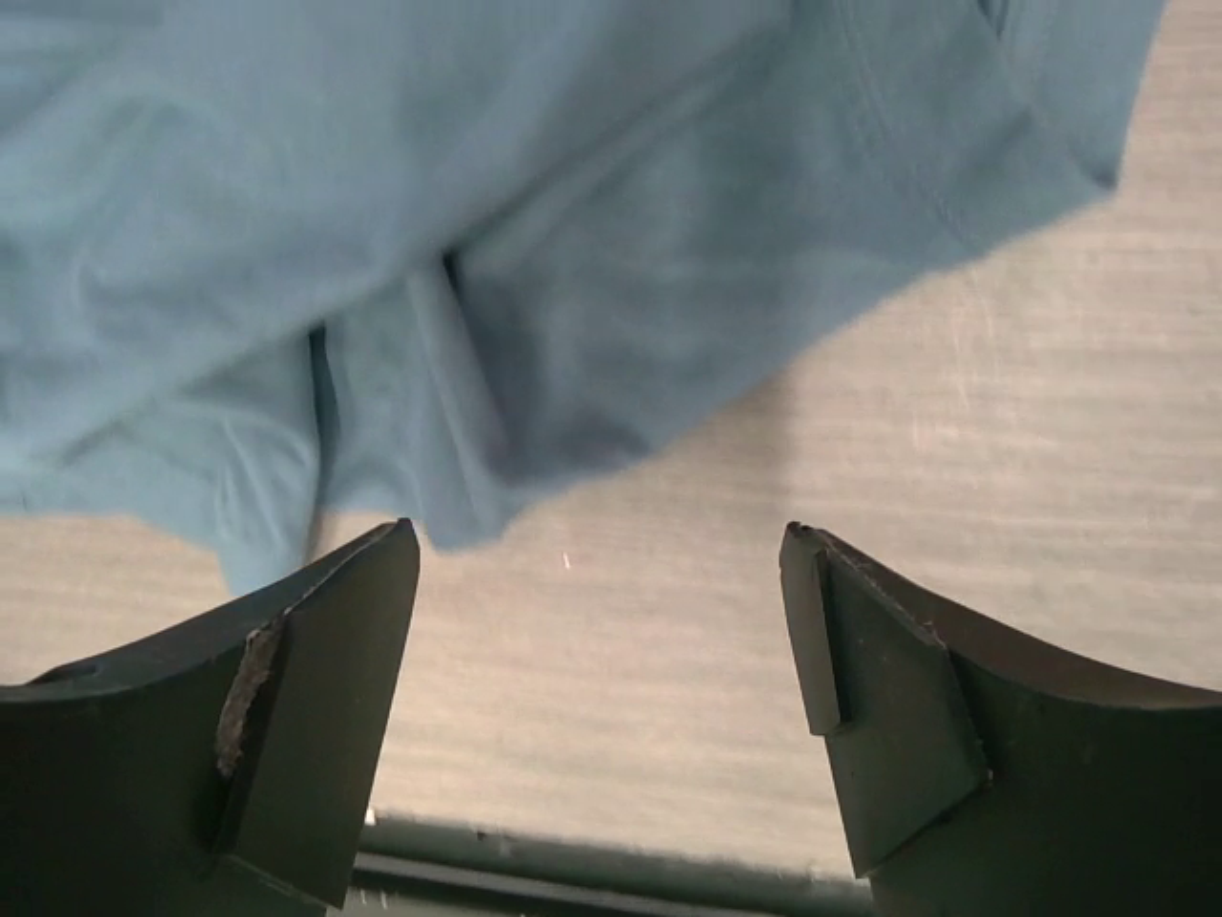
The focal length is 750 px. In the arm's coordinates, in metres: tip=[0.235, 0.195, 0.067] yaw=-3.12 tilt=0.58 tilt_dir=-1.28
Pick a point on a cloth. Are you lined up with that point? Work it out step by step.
Cloth: pixel (417, 258)
Going straight down, the gripper lands at: (638, 465)
Error right in the picture: about -0.055 m
Error up in the picture: about 0.052 m
Picture right, in the arm's axes = (cos(yaw), sin(yaw)) = (cos(-3.12), sin(-3.12)) = (-1.000, -0.022)
Picture up, in the arm's axes = (-sin(yaw), cos(yaw)) = (0.022, -1.000)
Move = error right * picture right + error up * picture up = -0.055 * (-1.000, -0.022) + 0.052 * (0.022, -1.000) = (0.056, -0.051) m
Goal = tip + move = (0.235, 0.195) + (0.056, -0.051) = (0.291, 0.144) m
Length of the move = sqrt(0.056^2 + (-0.051)^2) = 0.076 m
Lined up (within 0.02 m)? 0.076 >= 0.02, so no
